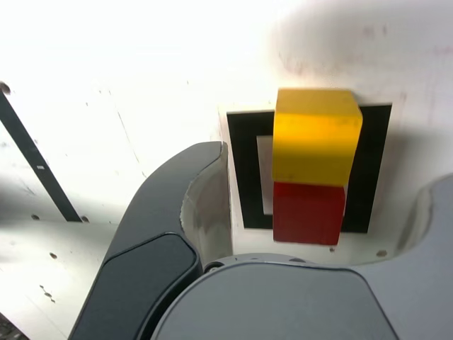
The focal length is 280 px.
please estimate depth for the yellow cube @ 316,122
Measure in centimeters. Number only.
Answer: 12.3
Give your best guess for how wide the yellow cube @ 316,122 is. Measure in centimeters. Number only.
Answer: 3.7
